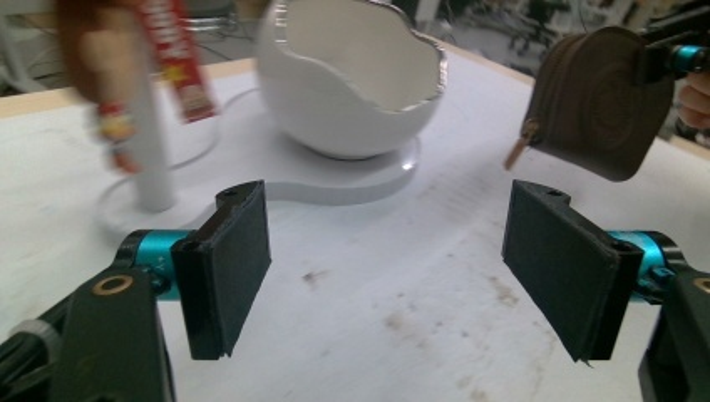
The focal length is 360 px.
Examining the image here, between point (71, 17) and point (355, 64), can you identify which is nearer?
point (71, 17)

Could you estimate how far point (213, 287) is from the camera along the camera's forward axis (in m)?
0.071

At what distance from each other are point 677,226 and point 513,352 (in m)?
0.250

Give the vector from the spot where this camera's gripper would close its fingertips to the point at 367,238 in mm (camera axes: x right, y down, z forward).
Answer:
(-2, 18, 119)

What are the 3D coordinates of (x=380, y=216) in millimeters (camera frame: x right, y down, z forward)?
(19, 12, 251)

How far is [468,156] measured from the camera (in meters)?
0.348

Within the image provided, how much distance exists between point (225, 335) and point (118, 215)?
0.154 metres

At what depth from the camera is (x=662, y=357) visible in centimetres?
6.6

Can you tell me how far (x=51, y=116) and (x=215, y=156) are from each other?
139mm

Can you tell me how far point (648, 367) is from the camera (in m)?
0.069

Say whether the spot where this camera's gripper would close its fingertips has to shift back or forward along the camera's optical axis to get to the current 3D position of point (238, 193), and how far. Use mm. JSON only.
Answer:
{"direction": "back", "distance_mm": 21}

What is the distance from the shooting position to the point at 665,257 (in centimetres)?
7.5

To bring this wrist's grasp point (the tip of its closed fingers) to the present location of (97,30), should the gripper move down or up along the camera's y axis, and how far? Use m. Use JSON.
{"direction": "up", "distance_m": 0.058}

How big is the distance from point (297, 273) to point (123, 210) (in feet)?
0.328

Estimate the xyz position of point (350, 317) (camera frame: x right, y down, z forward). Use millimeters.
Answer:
(-1, 60, 184)

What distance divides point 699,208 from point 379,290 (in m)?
0.365

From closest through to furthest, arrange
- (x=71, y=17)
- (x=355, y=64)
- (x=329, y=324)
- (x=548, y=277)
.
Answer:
(x=548, y=277) → (x=71, y=17) → (x=329, y=324) → (x=355, y=64)

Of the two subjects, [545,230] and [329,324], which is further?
[329,324]

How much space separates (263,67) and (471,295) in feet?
0.615

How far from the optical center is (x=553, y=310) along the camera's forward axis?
3.32 inches

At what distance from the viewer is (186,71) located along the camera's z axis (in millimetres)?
158

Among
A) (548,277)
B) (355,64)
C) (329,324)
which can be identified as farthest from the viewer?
(355,64)

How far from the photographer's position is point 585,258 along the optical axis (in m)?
0.074

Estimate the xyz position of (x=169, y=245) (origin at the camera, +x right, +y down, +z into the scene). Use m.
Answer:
(-0.038, 0.010, 0.075)

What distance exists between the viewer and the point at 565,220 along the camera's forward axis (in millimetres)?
81

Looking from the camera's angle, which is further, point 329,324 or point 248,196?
point 329,324

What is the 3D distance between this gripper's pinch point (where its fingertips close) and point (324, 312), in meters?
0.090
